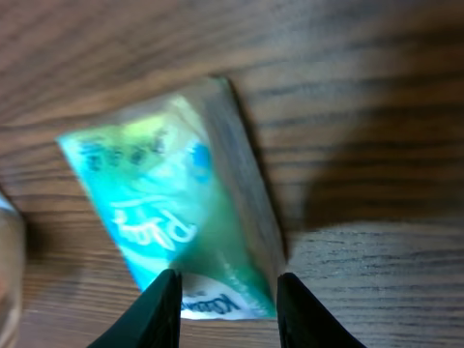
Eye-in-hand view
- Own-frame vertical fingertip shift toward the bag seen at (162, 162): Up.
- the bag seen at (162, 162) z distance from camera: 8.4 cm.
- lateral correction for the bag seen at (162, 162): Left.
